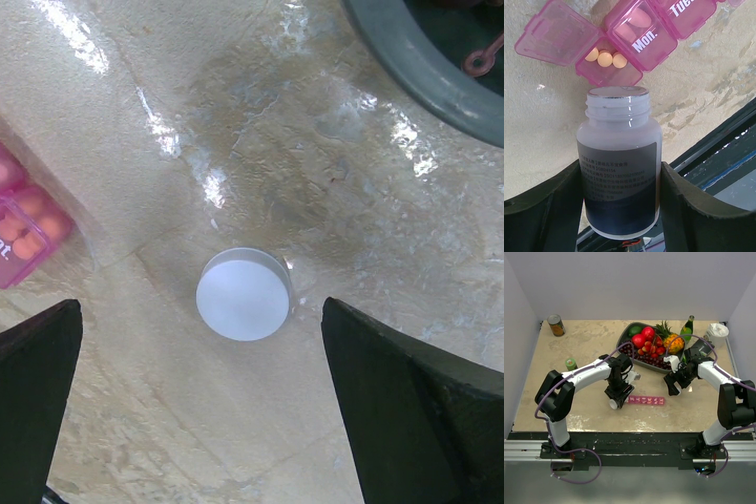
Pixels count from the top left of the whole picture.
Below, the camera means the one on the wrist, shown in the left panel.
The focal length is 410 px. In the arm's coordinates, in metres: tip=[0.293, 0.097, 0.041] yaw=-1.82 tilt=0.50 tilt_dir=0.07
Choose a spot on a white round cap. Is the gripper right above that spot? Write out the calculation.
White round cap: at (245, 293)
Going straight down, the gripper lands at: (210, 281)
Offset right in the picture ≈ 0.014 m
Offset up in the picture ≈ -0.004 m
Picture right, in the arm's axes = (cos(yaw), sin(yaw)) = (cos(-1.82), sin(-1.82)) = (-0.247, -0.969)
Picture up, in the arm's axes = (-sin(yaw), cos(yaw)) = (0.969, -0.247)
Move = offset right × picture right + offset up × picture up = 0.014 × (-0.247, -0.969) + (-0.004) × (0.969, -0.247) = (-0.007, -0.013) m
Goal = tip + move = (0.293, 0.097) + (-0.007, -0.013) = (0.286, 0.084) m
Distance to move = √((-0.007)² + (-0.013)²) = 0.015 m
Lined up (within 0.02 m)? 0.015 < 0.02, so yes
